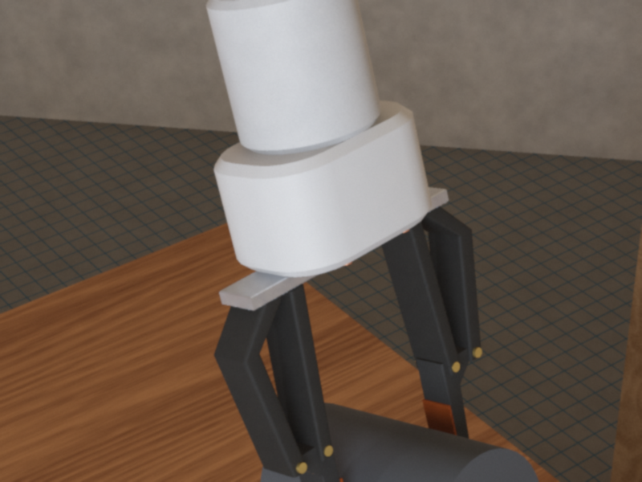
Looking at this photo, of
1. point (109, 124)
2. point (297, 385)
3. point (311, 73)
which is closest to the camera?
point (311, 73)

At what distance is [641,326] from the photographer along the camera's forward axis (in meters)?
2.15

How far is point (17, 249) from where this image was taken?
9.651ft

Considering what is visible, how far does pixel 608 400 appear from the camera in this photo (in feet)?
8.48

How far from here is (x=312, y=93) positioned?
2.080 feet

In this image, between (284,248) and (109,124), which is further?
(109,124)

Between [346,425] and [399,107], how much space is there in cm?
14.8

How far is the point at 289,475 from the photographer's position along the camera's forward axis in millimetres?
671

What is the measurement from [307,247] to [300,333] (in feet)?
0.13

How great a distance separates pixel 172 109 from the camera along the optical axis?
3272mm

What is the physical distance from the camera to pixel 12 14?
3.21m

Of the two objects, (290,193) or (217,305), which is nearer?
(290,193)

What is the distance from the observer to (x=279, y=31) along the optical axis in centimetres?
62.5

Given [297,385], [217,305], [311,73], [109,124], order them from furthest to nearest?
[109,124], [217,305], [297,385], [311,73]

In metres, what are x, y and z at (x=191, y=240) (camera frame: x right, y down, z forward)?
(-0.123, 0.000, 1.568)

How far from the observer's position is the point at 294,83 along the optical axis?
632 mm

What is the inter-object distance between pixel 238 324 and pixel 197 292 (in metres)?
0.85

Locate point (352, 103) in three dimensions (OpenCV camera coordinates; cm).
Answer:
(1.2, -5.4, 64.2)

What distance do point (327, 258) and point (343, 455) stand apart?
11.0 cm

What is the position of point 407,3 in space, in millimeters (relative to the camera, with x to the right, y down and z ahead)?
(160, -440, 3067)

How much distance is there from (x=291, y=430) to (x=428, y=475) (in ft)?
0.20

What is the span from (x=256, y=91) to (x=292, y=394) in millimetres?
127
